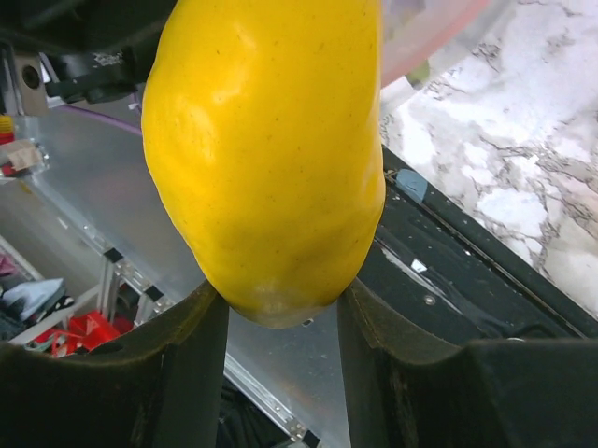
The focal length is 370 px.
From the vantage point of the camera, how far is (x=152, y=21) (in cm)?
9.7

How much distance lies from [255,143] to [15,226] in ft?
7.532

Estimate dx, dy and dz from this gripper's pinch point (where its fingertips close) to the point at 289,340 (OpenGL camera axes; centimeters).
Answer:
(-1.4, -16.3, -43.8)

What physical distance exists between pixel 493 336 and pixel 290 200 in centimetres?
5.1

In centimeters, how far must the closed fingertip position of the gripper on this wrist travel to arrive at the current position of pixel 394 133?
23.9

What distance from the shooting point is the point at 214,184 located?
72 millimetres

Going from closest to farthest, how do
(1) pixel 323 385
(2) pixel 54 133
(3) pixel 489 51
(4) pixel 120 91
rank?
(3) pixel 489 51 < (4) pixel 120 91 < (1) pixel 323 385 < (2) pixel 54 133

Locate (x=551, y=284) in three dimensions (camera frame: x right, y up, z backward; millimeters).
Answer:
(231, -54, -335)

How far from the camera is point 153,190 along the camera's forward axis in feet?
1.899

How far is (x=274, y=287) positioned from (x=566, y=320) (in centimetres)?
36.6

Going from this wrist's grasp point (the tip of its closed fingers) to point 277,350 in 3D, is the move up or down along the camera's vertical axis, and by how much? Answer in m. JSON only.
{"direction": "down", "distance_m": 0.191}

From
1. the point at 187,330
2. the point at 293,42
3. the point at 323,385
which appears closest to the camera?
the point at 293,42

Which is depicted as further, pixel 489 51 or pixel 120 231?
pixel 120 231

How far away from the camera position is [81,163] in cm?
64.9

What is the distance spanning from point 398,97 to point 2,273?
197.9 centimetres

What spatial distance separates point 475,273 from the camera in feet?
1.206

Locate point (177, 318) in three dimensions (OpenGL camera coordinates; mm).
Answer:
(-32, -24, -95)

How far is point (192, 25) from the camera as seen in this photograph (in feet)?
0.207

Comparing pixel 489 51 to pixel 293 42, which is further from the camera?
pixel 489 51

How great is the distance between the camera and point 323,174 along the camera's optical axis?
73 millimetres

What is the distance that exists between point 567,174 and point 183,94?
32.0 cm

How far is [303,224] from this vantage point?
3.14 inches

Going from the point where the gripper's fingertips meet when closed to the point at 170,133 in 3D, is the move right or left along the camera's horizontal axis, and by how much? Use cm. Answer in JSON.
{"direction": "left", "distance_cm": 1.9}

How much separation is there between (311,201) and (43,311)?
77.23 inches

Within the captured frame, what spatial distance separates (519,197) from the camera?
1.027ft

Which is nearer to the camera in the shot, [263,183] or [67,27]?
[263,183]

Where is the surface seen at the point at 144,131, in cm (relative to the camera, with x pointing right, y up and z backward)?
(-3.4, 2.0, -7.9)
